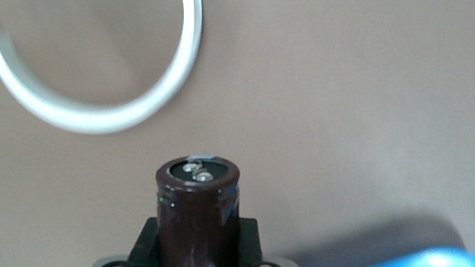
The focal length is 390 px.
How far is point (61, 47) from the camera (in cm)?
30.4
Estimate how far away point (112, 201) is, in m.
0.325
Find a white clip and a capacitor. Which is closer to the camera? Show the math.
White clip: pixel (95, 119), depth: about 28.6 cm
Capacitor: pixel (197, 238), depth: about 13.0 cm
Compare the depths: 13.0 < 28.6
Closer: capacitor
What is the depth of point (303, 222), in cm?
30.7
